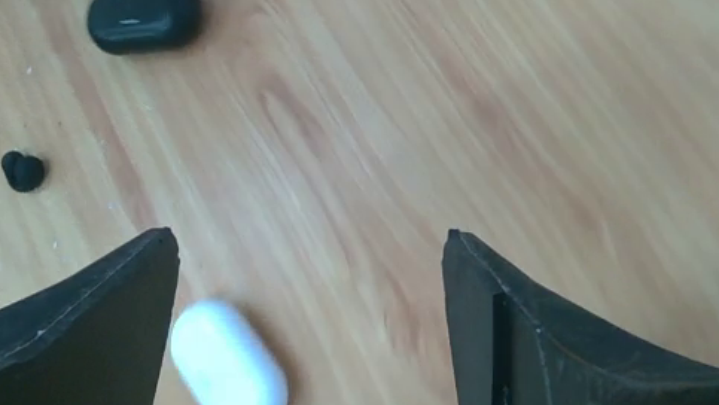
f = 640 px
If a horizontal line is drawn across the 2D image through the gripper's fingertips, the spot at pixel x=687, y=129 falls above it.
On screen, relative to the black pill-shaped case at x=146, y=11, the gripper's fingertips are lower.
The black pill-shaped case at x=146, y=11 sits 227 mm from the gripper's fingertips.
